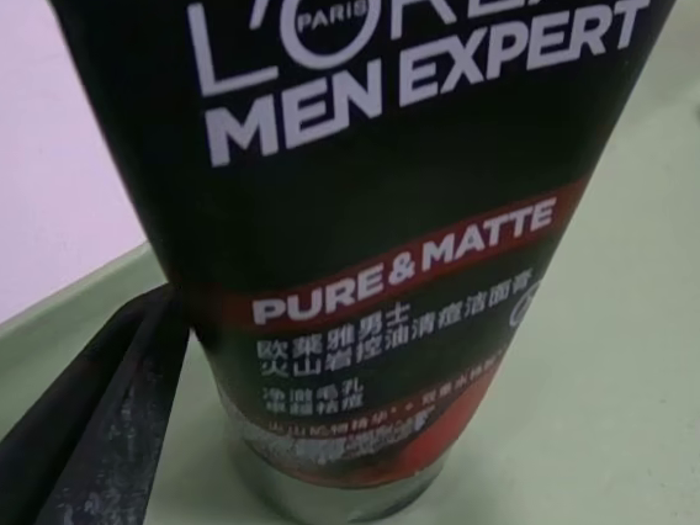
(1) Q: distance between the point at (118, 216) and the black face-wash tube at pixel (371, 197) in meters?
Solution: 0.136 m
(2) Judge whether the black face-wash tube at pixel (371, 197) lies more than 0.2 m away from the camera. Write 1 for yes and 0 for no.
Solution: 0
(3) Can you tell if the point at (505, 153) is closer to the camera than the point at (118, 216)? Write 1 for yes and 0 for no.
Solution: 1
